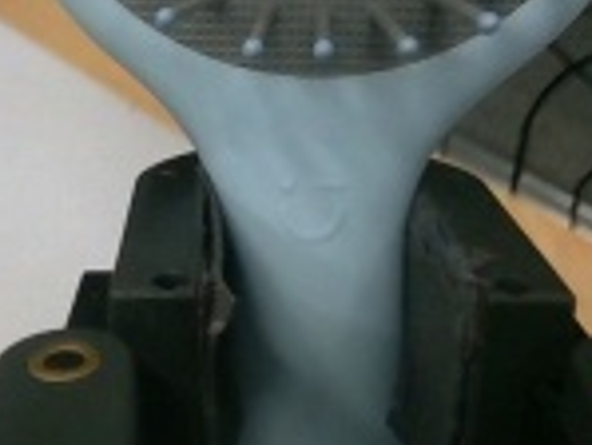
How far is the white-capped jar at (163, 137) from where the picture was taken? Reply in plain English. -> There isn't a white-capped jar in this view.
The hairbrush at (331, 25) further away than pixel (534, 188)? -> no
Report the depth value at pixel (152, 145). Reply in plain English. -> 42.9 cm.
